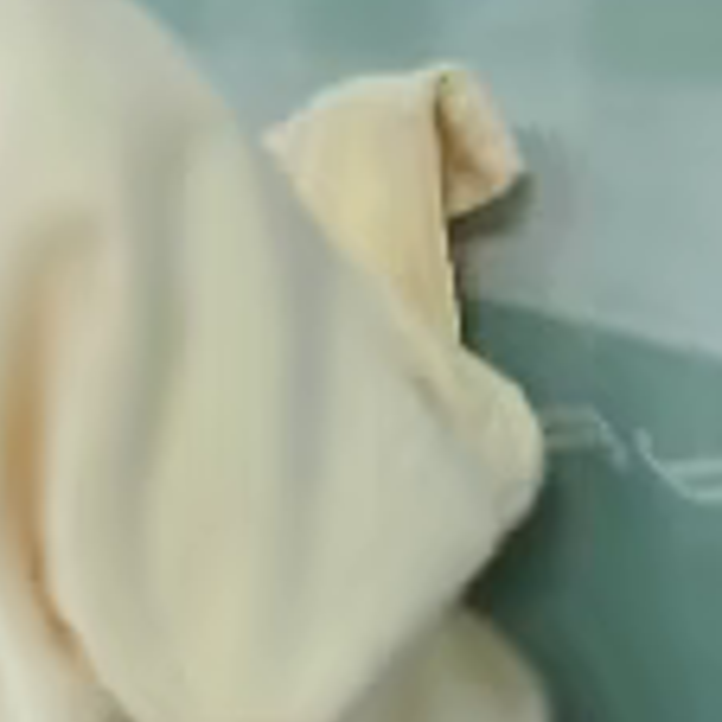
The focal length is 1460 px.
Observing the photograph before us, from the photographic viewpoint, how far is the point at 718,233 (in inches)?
9.01

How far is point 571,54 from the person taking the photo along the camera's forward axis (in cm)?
24.7

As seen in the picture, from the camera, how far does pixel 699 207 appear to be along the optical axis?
0.757 ft

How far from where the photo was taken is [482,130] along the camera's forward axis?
9.58 inches

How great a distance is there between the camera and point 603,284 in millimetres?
246

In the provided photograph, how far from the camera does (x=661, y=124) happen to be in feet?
0.77

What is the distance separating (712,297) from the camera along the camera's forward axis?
23.1cm

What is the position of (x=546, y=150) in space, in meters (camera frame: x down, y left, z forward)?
(-0.035, -0.030, 0.252)

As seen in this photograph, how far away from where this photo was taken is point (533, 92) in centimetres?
25.3

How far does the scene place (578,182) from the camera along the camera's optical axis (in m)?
0.25

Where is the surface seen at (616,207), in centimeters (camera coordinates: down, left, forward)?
(-2.4, -4.0, 24.2)

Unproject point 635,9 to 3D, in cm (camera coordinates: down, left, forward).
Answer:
(-5.4, -4.2, 23.7)
